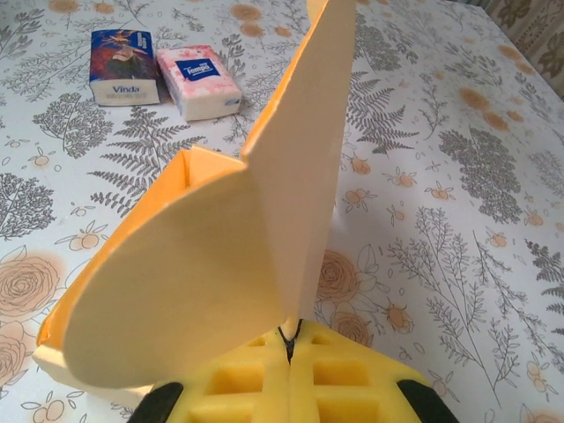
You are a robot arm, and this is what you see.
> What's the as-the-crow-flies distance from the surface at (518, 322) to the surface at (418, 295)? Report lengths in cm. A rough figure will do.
8 centimetres.
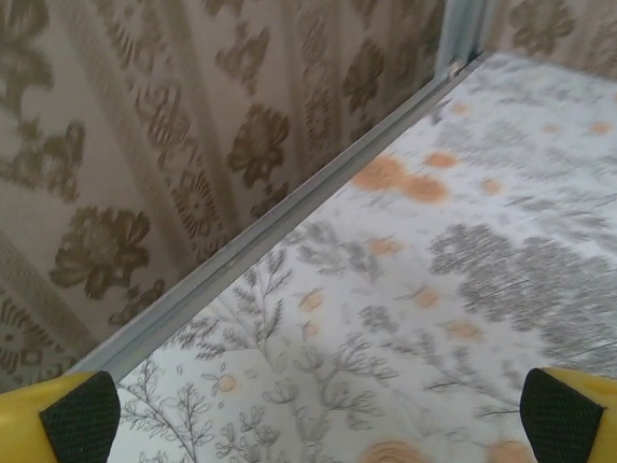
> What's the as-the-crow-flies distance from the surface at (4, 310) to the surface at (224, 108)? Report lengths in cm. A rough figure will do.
18 centimetres.
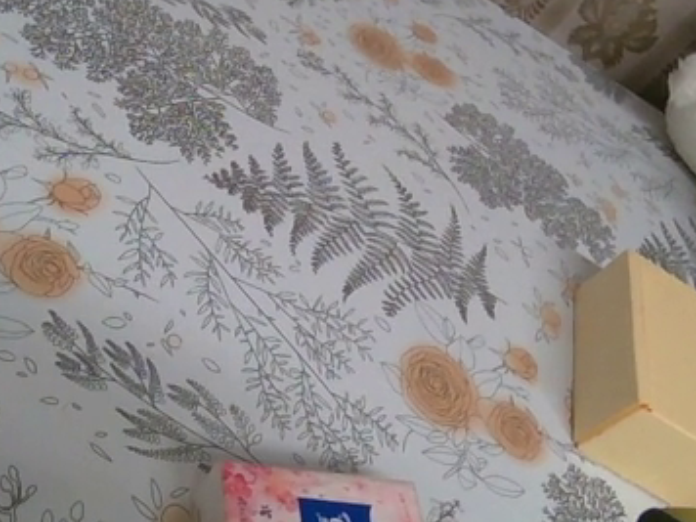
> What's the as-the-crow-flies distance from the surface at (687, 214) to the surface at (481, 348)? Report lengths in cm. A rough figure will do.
27 centimetres.
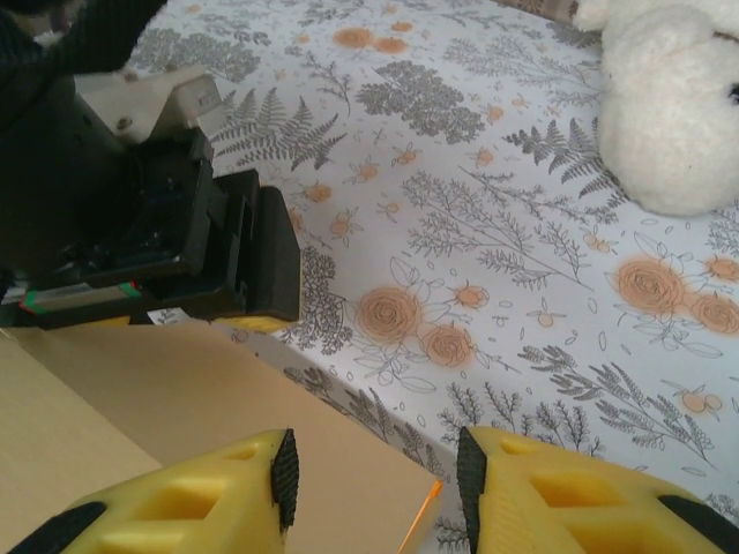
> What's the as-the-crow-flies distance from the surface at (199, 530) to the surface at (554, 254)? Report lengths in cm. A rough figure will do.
30 centimetres.
